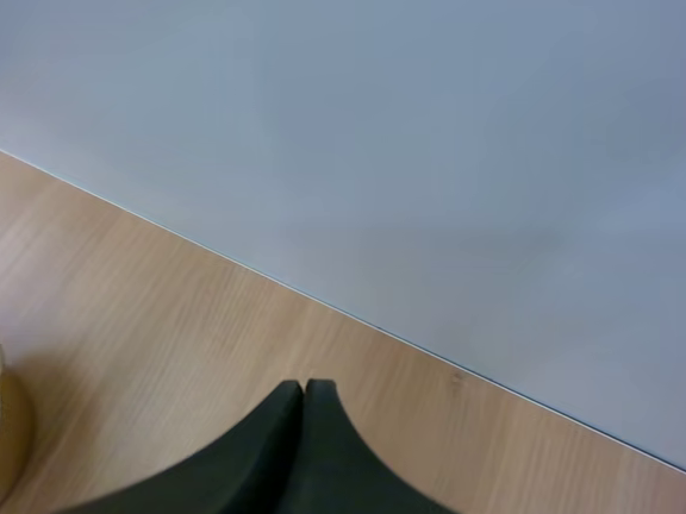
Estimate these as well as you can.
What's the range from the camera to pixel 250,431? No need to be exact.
About 9 centimeters.
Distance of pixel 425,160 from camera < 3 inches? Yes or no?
no
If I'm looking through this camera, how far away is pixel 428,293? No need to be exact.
Somewhere near 30 centimeters.
